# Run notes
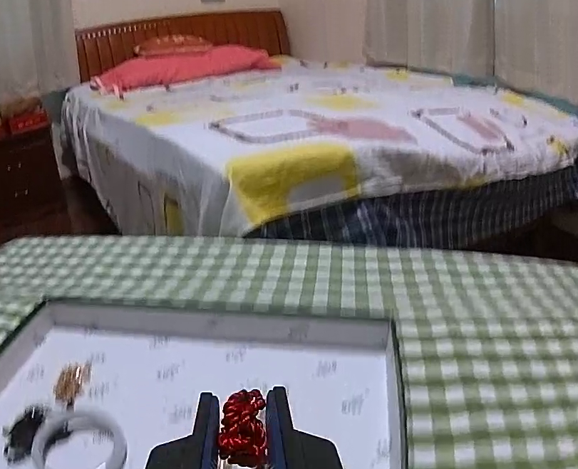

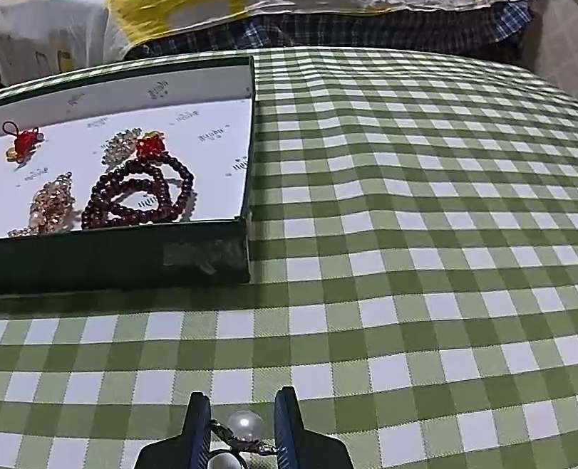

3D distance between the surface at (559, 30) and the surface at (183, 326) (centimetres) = 169
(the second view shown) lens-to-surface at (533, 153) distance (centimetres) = 29
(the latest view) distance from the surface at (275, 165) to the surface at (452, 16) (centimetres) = 102
